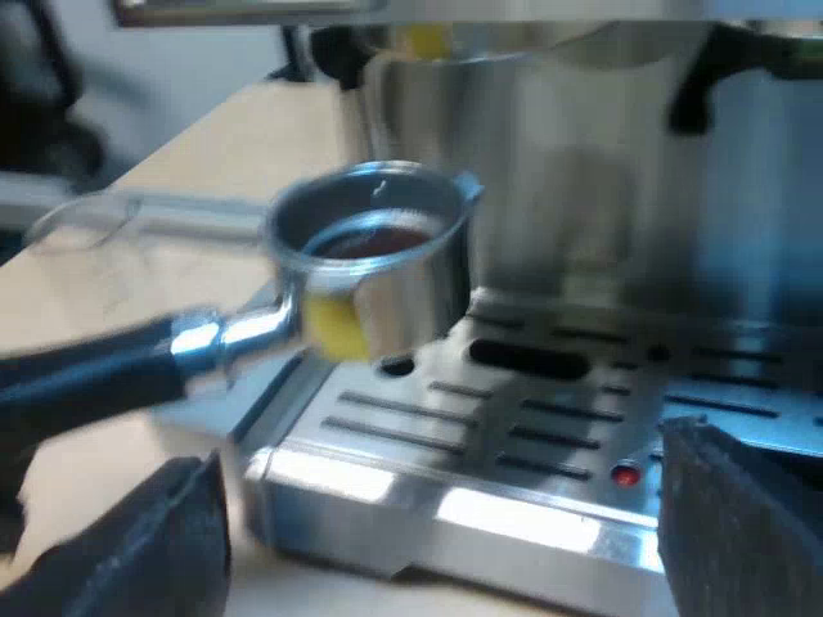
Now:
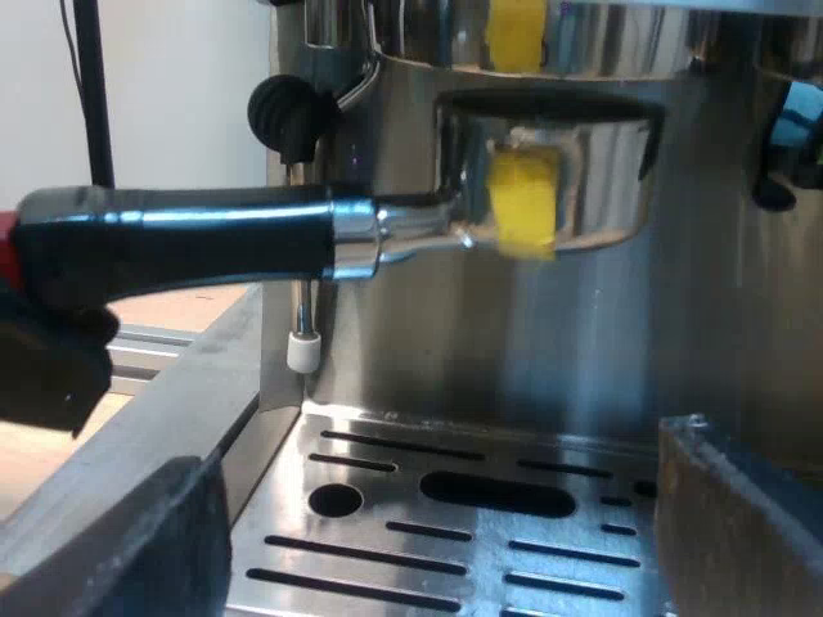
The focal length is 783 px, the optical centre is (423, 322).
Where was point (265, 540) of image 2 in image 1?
[339, 396]
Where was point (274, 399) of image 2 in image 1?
hidden
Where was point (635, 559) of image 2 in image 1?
[622, 416]
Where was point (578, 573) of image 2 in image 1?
[570, 427]
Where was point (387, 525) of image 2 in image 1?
[431, 384]
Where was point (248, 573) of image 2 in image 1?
[322, 423]
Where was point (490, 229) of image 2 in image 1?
moved
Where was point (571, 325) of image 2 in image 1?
[592, 214]
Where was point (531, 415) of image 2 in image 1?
[569, 289]
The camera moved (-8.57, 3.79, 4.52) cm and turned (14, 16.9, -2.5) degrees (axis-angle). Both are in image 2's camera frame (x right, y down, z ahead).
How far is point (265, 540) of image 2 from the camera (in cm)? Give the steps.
Same point in image 1: (339, 396)
Lens distortion: small
Corrected for the turn = (339, 396) rotated by (-14, -16.9, 2.5) degrees = (68, 604)
Shift in x = 68 − 265 = -197 px
Pixels from centre = 68 − 423 = -355 px
Depth = (focal length × move right − pixels from centre × move ahead) ÷ shift = (783 × (-8.57) − (-355) × 4.52) ÷ (-197) = (-6710.31 − (-1604.6)) ÷ (-197) = -5105.71 ÷ (-197) = 25.9 cm
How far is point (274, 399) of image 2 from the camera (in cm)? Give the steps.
Same point in image 1: hidden, so can't triangulate
Depth by eye ≈ 33.6 cm
